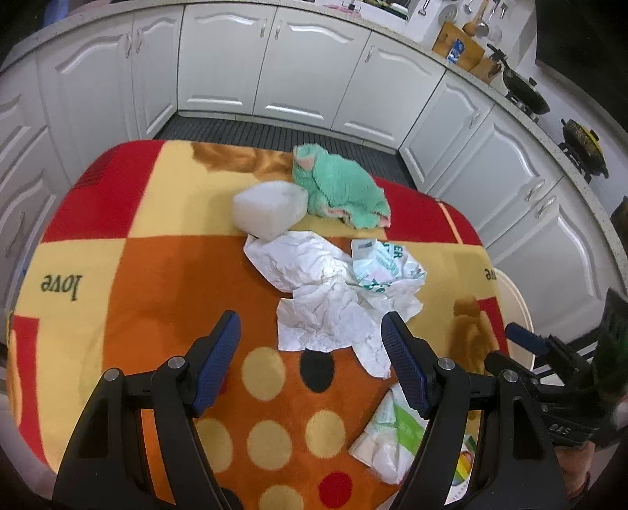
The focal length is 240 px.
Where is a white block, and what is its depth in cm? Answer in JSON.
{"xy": [271, 207], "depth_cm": 18.6}
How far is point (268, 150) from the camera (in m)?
0.273
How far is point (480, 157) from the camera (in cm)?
75.7
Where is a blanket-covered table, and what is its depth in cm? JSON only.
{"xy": [156, 274], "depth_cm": 16.3}
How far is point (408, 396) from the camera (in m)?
0.075
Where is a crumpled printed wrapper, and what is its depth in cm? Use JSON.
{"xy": [387, 267], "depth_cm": 18.0}
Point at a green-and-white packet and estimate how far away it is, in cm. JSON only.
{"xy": [392, 436], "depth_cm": 12.6}
